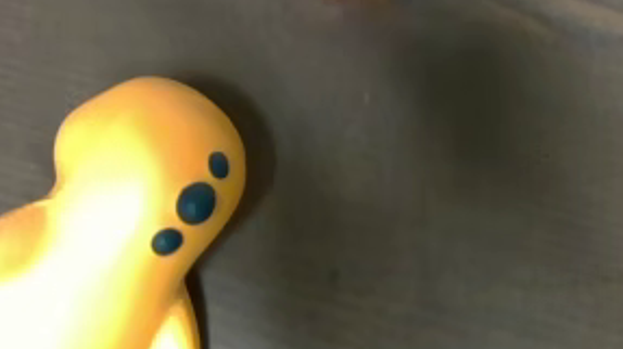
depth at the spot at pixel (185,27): 31 centimeters
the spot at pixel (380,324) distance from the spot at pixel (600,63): 15 centimeters
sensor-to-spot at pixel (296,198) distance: 28 centimeters
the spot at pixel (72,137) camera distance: 24 centimeters
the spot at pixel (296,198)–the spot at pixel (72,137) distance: 9 centimeters
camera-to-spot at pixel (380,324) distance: 27 centimeters
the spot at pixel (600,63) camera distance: 30 centimeters
